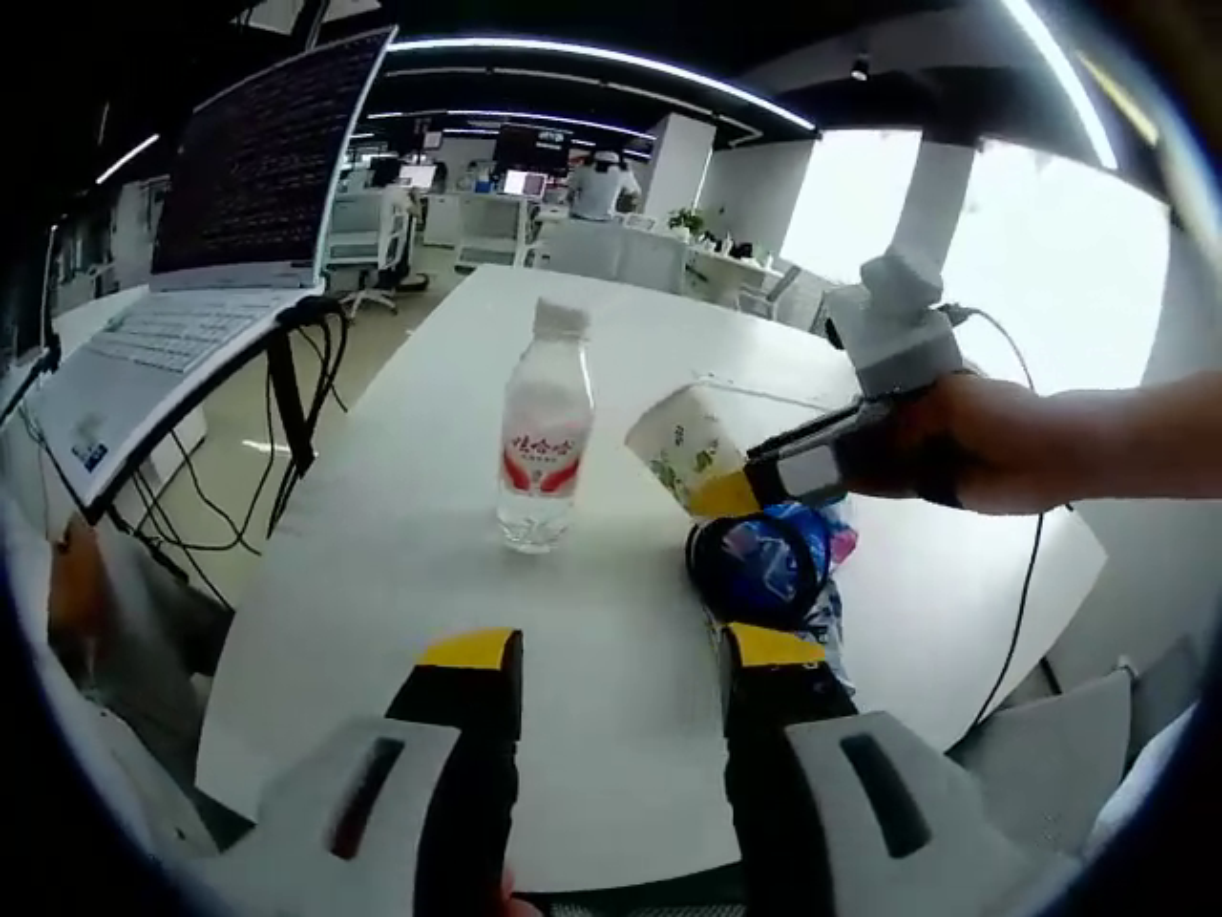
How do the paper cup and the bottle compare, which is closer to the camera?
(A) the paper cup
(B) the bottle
B

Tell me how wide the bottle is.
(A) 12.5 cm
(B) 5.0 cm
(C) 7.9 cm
B

